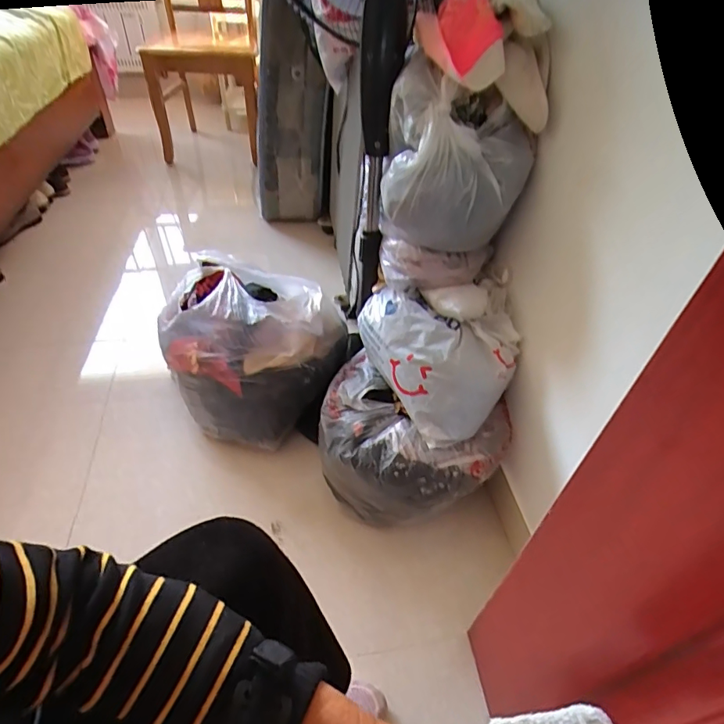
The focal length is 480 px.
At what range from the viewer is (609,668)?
1.347ft

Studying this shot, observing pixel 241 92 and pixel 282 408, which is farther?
pixel 241 92

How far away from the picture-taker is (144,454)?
975 millimetres

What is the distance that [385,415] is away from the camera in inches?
33.10

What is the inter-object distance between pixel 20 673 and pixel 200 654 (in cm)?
9.4

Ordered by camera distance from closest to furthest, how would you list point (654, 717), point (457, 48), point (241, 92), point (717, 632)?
point (717, 632) < point (654, 717) < point (457, 48) < point (241, 92)

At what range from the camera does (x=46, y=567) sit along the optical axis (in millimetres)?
284

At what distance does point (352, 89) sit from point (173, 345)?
699 mm

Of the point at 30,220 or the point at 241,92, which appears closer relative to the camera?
the point at 30,220

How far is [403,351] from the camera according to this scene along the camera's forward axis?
82.0cm

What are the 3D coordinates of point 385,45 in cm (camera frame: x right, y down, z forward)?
(3.4, -46.5, 70.3)

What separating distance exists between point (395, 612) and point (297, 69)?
4.086 ft

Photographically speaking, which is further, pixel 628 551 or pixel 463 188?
pixel 463 188

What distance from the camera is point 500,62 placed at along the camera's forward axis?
0.631 metres

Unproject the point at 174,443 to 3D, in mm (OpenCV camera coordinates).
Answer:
(-390, 170, 998)

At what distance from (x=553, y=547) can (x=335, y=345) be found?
0.614m

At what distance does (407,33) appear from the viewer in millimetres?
706

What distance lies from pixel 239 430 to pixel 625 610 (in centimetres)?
75.8

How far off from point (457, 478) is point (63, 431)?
2.887ft

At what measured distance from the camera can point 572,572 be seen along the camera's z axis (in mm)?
459

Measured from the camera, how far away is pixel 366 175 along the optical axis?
0.841 meters

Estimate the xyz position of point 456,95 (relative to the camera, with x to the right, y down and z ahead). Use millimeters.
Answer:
(131, -370, 666)

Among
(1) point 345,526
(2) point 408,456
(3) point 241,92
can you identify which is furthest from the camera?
(3) point 241,92
